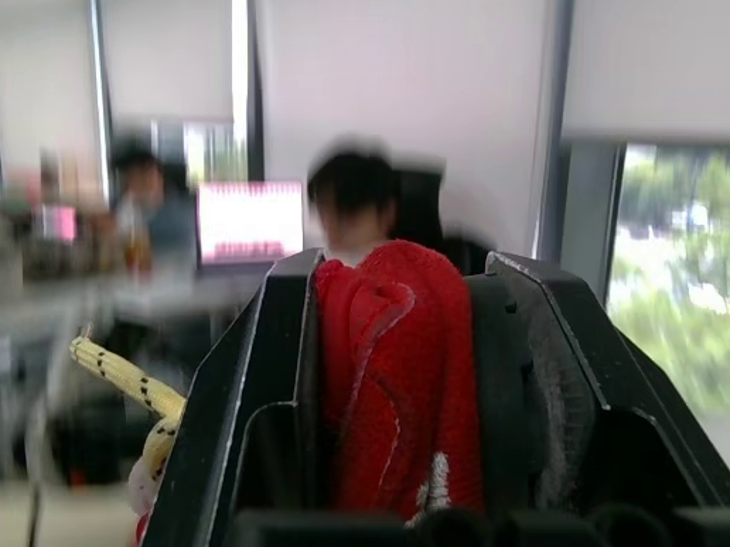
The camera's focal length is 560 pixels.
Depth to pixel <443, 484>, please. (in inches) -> 2.7 inches or so.
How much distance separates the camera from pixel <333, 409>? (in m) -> Depth: 0.074 metres.
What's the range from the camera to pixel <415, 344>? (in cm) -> That's 7.1 centimetres.
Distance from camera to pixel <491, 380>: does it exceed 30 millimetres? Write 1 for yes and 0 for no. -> 1
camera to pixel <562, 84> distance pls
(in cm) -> Close to 107.2 centimetres.
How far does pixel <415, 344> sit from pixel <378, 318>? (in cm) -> Roughly 0.6 centimetres in a straight line.
